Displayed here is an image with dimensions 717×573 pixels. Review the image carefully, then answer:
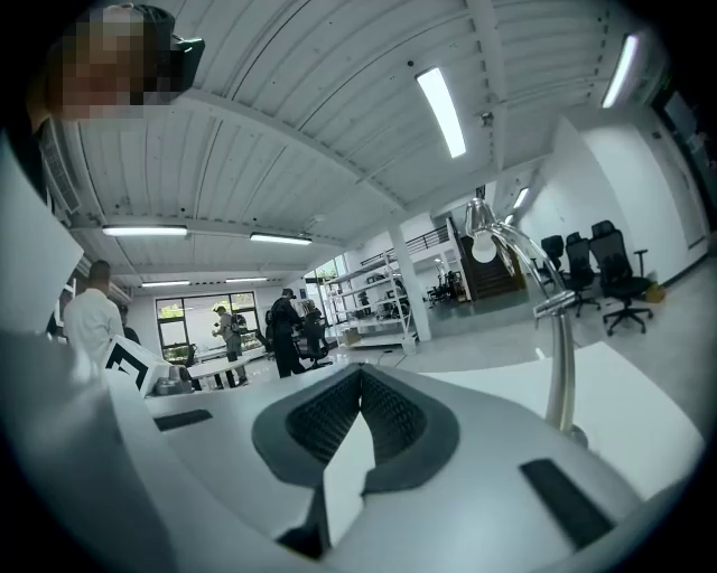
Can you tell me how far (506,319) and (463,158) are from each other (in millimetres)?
2866

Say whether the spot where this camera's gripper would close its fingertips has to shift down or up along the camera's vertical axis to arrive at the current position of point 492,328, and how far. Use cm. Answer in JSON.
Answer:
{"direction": "down", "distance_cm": 76.5}

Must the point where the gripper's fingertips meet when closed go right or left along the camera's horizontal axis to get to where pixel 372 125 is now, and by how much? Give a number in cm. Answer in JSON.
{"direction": "right", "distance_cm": 13.5}

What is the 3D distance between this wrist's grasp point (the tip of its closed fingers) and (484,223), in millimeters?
281

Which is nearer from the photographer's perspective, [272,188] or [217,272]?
[272,188]

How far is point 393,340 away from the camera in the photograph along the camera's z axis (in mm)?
3154

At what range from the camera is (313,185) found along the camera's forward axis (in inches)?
85.73

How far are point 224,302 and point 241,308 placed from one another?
2.042 feet

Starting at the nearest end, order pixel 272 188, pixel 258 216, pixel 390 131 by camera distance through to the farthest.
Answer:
pixel 390 131 → pixel 272 188 → pixel 258 216

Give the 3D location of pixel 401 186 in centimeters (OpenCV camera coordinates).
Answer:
(71.1, -168.0, 266.5)

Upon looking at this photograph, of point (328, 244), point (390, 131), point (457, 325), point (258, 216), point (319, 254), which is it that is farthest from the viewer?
point (319, 254)

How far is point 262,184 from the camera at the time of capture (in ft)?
6.088

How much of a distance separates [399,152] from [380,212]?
4.985ft

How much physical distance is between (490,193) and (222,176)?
5058 mm

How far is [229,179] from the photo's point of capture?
61.44 inches

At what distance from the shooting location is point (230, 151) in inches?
48.51

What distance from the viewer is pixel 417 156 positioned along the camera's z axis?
6.569 ft

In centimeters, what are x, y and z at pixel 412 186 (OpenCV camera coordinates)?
(93.4, -173.3, 272.2)

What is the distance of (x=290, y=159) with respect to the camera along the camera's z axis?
1640 millimetres

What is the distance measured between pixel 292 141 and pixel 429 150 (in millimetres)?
1801

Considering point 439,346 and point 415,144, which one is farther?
point 439,346

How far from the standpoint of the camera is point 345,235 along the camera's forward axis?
4.127 meters

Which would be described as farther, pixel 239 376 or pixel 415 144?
pixel 239 376

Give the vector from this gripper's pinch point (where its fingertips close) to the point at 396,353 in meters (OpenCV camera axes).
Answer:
(0.655, 1.244, 2.827)

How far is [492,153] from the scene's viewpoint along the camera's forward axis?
6.437 ft

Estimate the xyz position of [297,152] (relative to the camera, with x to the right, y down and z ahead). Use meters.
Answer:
(-0.722, -1.485, 1.579)

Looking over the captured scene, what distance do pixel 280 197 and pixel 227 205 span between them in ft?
2.611
